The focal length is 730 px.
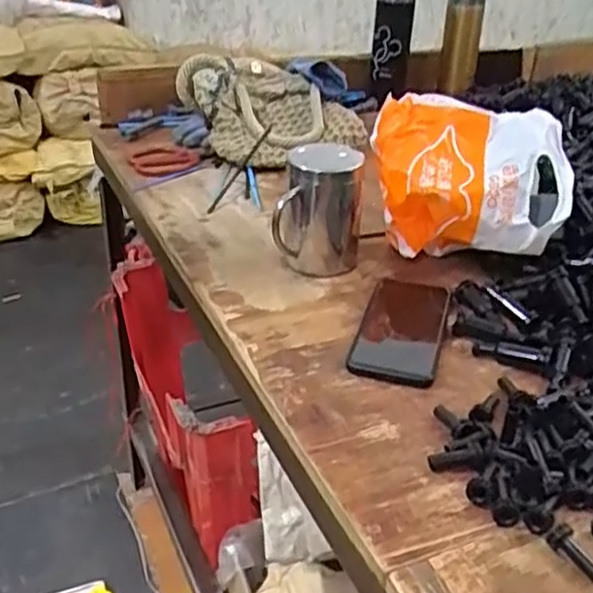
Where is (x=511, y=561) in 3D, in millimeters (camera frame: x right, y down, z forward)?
(135, 166, 463)

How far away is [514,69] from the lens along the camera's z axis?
135.9 centimetres

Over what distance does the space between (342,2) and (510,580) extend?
2608mm

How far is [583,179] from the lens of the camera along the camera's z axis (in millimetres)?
881

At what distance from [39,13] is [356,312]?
6.625 ft

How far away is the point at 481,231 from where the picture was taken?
2.370 ft

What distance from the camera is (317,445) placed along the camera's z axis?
1.784 feet

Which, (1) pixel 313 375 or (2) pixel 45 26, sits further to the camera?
(2) pixel 45 26

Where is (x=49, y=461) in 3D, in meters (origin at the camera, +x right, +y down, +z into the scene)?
(-0.517, 0.345, 1.519)

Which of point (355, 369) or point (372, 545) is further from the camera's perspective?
point (355, 369)

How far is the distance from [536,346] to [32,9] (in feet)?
7.260

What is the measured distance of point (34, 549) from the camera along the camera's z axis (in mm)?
1339

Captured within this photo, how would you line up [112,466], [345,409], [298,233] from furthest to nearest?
[112,466] > [298,233] > [345,409]

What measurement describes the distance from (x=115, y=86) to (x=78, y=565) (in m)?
0.830

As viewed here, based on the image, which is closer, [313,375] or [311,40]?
[313,375]

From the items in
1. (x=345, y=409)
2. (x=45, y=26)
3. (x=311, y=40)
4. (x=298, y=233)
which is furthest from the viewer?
(x=311, y=40)

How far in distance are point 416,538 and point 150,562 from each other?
38.46 inches

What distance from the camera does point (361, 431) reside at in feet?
1.832

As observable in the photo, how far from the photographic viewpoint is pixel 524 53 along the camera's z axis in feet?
4.524

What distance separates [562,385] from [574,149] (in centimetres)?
48.1

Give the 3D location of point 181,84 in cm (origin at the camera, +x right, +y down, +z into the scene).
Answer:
(-17.0, -31.2, 107.7)

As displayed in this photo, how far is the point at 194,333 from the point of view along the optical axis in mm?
1315

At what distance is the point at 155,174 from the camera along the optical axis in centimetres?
99.3
